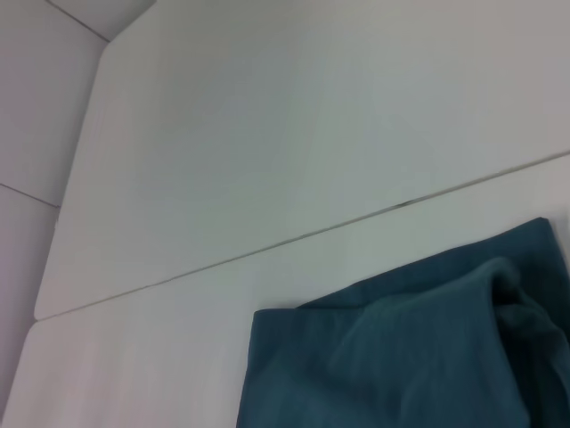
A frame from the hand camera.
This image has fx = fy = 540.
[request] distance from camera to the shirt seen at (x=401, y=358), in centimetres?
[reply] 38.7 cm
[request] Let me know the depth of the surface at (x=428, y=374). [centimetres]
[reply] 36.6 cm
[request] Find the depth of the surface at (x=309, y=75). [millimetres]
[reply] 607 mm
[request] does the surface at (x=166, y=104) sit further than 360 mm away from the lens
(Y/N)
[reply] Y
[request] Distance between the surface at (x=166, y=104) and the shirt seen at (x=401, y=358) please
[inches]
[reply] 23.4 in
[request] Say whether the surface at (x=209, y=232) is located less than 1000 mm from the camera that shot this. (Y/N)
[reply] Y
